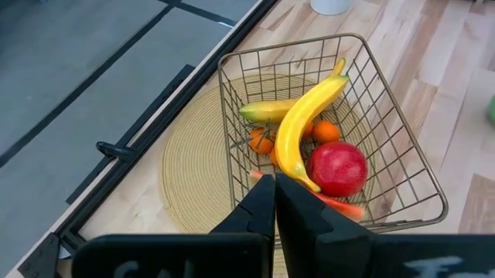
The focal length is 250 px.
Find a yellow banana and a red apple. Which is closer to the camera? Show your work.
Yellow banana: pixel (322, 95), depth ≈ 38.5 cm
Red apple: pixel (337, 170), depth ≈ 33.7 cm
Compare the depths: 33.7 < 38.5
Closer: red apple
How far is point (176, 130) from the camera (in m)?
0.471
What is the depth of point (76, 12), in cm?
208.9
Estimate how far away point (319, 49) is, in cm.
53.6
